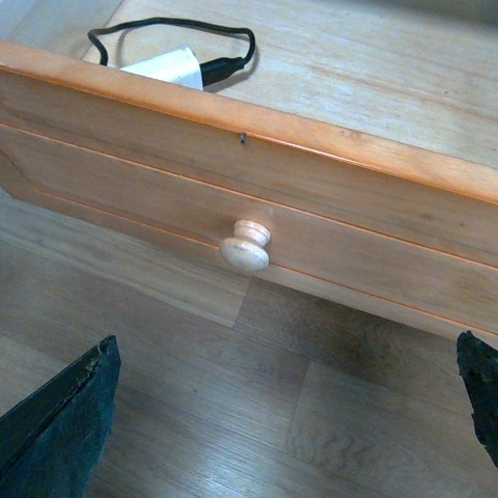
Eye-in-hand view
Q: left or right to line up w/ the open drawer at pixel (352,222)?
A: right
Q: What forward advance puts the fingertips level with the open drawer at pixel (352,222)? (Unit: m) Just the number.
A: 0.077
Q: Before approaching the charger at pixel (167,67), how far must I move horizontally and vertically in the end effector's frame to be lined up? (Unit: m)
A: left by 0.058, up by 0.043
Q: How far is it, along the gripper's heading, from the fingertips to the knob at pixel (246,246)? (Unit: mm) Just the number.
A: 91
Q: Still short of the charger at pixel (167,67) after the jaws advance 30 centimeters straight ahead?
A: No
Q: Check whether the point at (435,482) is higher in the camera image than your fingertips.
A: No
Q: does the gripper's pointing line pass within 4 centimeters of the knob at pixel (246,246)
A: Yes
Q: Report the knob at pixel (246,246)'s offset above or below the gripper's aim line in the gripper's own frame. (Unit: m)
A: down by 0.023
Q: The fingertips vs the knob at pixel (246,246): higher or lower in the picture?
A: Lower
